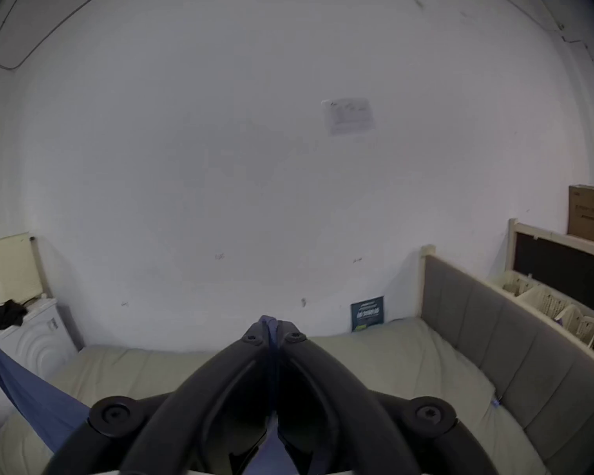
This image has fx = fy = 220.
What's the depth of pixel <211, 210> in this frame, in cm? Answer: Pixel <211, 210> is at a depth of 91.1 cm.
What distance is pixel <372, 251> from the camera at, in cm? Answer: Pixel <372, 251> is at a depth of 100.1 cm.
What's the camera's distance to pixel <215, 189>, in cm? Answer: The range from the camera to pixel <215, 189> is 89.6 cm.
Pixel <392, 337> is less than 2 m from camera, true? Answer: yep
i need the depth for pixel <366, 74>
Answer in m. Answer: In camera coordinates, pixel <366, 74> has a depth of 0.840 m.
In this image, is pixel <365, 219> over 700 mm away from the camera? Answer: yep
